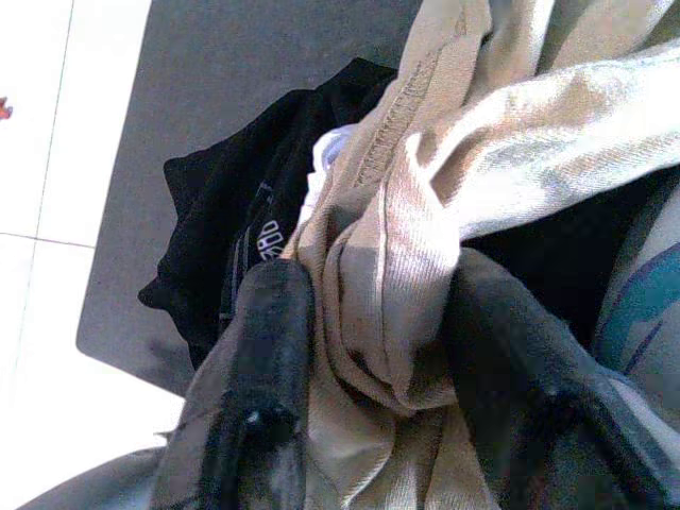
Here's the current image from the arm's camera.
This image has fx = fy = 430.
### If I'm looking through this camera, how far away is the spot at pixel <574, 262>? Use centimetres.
Approximately 10 cm.

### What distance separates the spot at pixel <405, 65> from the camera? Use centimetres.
It's roughly 14 cm from the lens.

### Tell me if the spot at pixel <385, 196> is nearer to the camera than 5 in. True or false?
true

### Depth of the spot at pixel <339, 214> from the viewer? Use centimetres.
Roughly 10 cm from the viewpoint.

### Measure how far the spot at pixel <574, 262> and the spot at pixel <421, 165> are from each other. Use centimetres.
Approximately 5 cm.

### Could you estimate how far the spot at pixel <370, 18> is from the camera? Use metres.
It's 0.25 m away.

